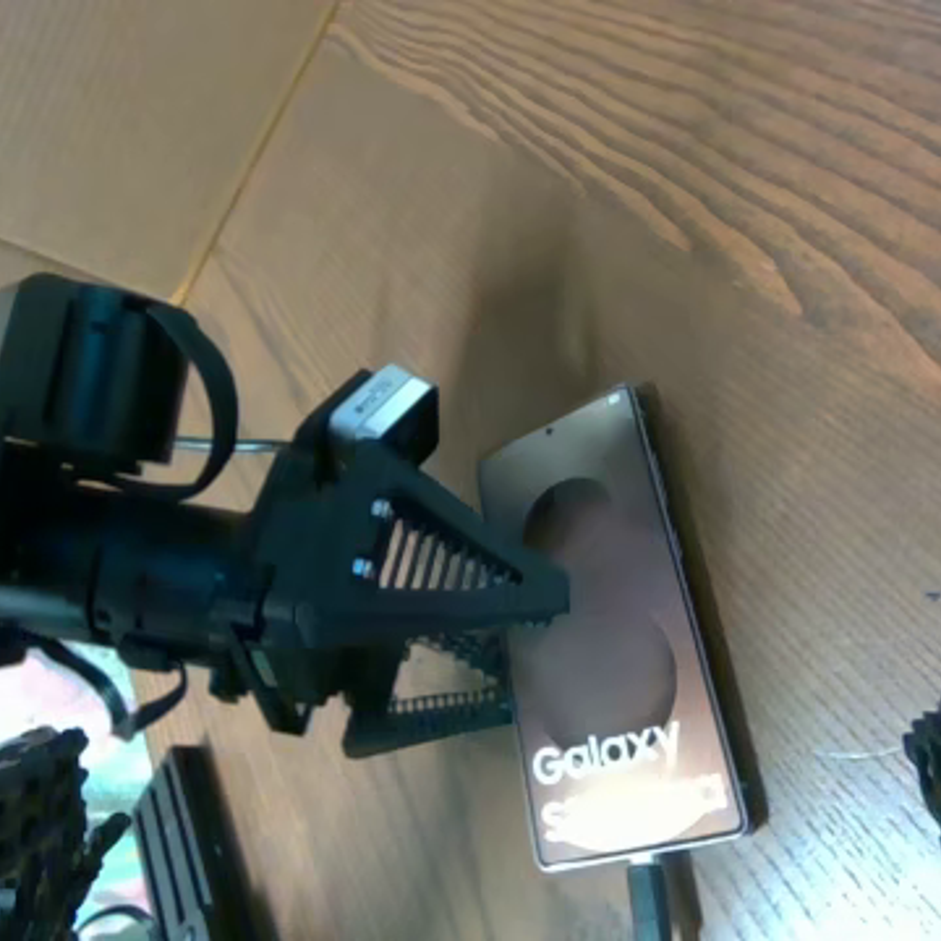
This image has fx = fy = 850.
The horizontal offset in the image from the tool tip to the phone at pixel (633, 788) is 5.2 centimetres right.
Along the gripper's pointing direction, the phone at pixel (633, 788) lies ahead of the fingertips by 13.7 centimetres.
